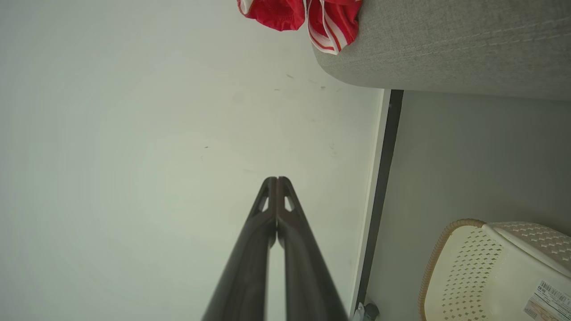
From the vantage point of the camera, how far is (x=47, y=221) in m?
0.617

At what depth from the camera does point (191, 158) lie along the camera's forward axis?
0.621m

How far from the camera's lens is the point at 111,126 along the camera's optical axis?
54.8cm

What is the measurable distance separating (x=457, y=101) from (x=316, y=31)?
40.0 centimetres

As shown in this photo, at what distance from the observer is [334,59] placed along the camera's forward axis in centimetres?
34.5

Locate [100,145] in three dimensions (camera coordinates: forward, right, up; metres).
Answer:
(0.560, -0.485, 0.083)

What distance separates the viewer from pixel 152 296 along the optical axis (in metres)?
0.812

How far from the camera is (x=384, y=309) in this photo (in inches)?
32.92

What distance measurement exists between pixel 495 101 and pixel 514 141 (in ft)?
0.277

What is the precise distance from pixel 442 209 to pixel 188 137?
27.23 inches

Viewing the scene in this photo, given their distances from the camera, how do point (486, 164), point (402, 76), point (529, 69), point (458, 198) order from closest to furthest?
1. point (529, 69)
2. point (402, 76)
3. point (486, 164)
4. point (458, 198)

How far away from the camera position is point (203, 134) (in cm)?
59.9

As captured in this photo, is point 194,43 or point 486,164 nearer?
point 486,164

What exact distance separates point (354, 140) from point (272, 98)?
0.275 m

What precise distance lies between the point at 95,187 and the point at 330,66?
0.689 metres

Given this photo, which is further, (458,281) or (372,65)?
(458,281)

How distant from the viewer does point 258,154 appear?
2.113 ft

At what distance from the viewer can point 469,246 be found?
1.255 feet

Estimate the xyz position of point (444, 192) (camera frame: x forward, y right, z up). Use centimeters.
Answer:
(53.9, 39.5, -3.9)

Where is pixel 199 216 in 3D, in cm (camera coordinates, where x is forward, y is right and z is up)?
(70.5, -28.0, -12.7)

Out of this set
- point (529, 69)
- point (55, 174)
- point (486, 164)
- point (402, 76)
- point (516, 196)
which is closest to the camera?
point (529, 69)

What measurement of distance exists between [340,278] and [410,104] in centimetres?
71.4

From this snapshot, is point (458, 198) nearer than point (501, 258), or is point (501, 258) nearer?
point (501, 258)
